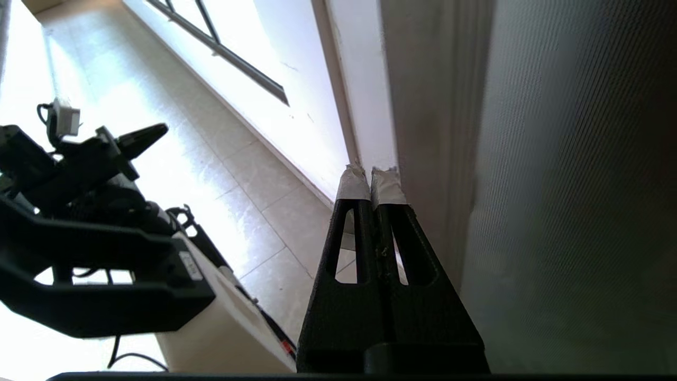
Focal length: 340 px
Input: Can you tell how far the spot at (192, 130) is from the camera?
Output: approx. 8.7 feet
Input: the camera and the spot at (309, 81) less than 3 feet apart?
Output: no
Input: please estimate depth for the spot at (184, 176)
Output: approx. 7.6 feet
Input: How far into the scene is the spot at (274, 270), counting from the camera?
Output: approx. 5.4 feet
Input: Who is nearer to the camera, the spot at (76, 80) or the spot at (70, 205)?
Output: the spot at (70, 205)
